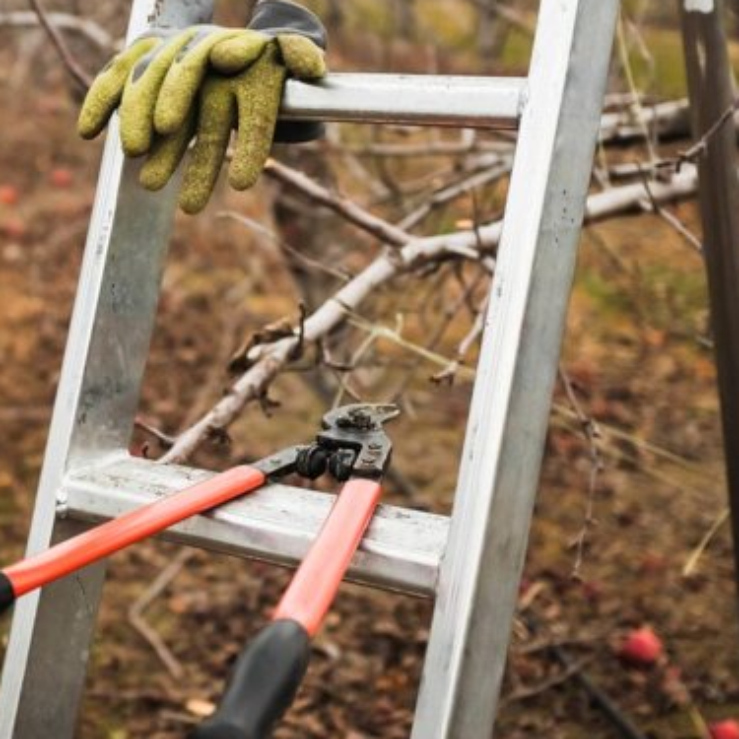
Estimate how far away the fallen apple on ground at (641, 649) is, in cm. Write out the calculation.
Edge pixels: (618, 649), (664, 649)
True span ≈ 12.8 cm
Span in pixels = 664 - 618 = 46 px
Focal length ≈ 1220 px
Distance = focal length · true span / span in pixels = 1220 · 12.8 / 46 = 339.5 cm
